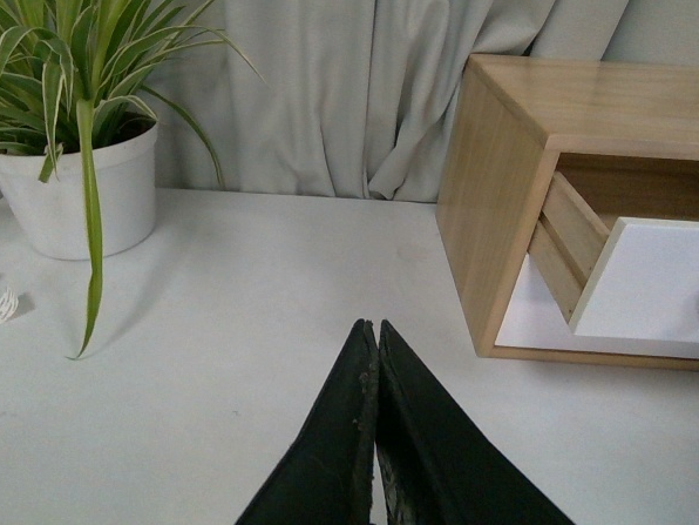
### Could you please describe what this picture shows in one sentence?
A dark two-fingered gripper points over a white surface, with a leafy green plant in a white pot on the left, a small wooden cabinet with a white-fronted drawer pulled open on the right, and a pale grey curtain behind.

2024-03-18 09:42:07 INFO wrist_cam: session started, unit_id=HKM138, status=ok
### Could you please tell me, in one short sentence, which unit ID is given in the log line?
The unit ID in the log line is HKM138.

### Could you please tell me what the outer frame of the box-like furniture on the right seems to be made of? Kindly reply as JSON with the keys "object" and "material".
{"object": "outer frame of the box-like furniture", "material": "wood or wood-effect board"}

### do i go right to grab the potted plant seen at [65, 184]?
No

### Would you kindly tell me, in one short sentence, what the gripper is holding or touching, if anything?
The gripper does not appear to be holding or touching anything.

